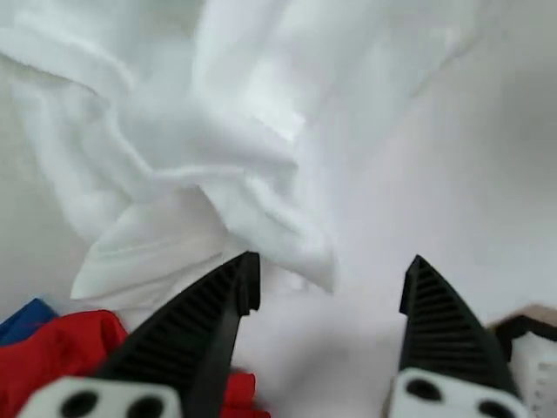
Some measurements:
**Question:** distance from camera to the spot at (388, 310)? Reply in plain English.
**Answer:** 0.189 metres.

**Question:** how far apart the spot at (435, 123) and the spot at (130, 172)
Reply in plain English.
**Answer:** Somewhere around 0.125 metres.

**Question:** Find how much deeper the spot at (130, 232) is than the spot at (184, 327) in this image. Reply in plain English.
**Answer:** Something like 0.073 metres.

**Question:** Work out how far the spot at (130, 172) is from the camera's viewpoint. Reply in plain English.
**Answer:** Maybe 0.164 metres.

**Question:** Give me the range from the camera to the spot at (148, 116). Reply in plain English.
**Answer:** Its depth is about 0.153 metres.

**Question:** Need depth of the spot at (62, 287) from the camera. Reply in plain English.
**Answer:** It's 0.193 metres away.

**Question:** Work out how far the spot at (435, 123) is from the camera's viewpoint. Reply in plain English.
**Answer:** Around 0.157 metres.

